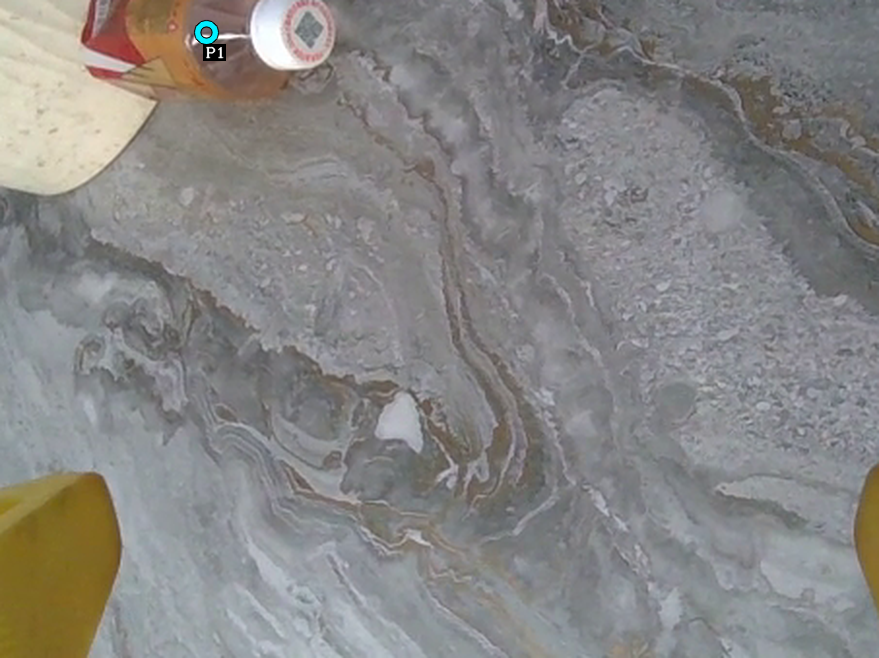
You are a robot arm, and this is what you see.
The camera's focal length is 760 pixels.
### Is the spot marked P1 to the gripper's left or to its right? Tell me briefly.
Left, no doubt.

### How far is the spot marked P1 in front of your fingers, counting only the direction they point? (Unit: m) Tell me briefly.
0.237 m along the approach axis.

